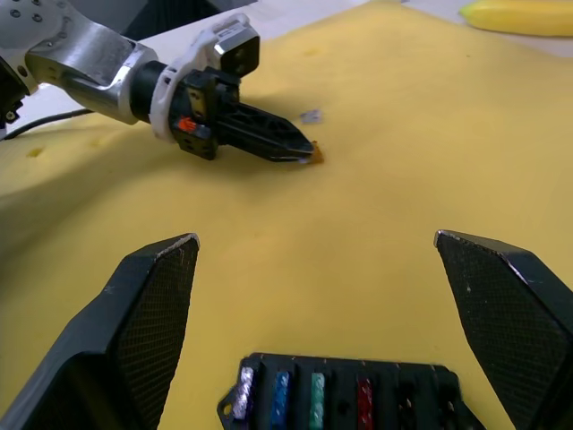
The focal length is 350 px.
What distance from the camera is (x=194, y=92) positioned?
236 millimetres

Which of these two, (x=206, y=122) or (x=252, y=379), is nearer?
(x=252, y=379)

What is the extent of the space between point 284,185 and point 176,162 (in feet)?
0.327

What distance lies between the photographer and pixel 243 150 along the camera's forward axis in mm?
269

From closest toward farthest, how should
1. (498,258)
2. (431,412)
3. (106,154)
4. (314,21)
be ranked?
(498,258) < (431,412) < (106,154) < (314,21)

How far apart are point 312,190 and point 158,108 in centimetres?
12.2

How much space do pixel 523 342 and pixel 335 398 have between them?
0.288 feet

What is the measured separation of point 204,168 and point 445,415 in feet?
0.750

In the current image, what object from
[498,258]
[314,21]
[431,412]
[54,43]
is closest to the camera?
[498,258]

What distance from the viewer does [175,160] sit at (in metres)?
0.298

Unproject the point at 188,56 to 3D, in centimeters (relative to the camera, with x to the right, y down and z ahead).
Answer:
(-7.0, -11.1, 25.4)

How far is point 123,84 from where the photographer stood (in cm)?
25.5

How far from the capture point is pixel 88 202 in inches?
10.97

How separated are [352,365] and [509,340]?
0.085 meters

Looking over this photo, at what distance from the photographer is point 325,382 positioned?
0.454 feet

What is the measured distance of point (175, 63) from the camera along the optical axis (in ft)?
0.818

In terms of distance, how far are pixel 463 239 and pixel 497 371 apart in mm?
31

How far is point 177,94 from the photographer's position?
247 millimetres

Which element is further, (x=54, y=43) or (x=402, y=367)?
(x=54, y=43)

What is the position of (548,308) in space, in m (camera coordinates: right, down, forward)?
(0.046, 0.017, 0.061)

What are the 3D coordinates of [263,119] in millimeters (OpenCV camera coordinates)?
(-16, -67, 257)

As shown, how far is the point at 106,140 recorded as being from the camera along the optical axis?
13.22 inches

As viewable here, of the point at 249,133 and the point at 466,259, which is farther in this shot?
the point at 249,133
